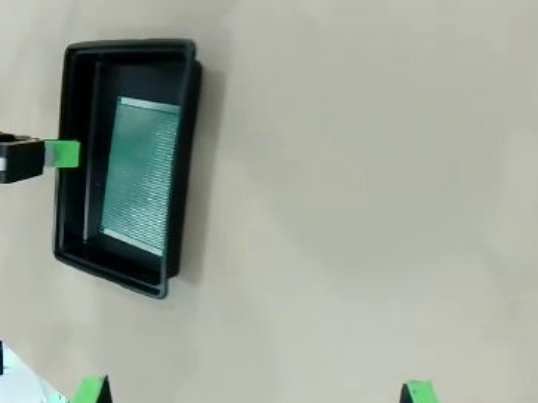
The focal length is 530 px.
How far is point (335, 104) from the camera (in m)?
0.31
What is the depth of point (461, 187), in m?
0.27
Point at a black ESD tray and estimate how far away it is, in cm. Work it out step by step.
Pixel: (131, 89)
Endpoints: (117, 284), (134, 40)
Span in pixels = sqrt((134 - 117)^2 + (284 - 40)^2) = 245 px
True span: about 19.7 cm
Distance = focal length * true span / span in pixels = 530 * 19.7 / 245 = 42.6 cm
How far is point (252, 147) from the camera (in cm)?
35.7
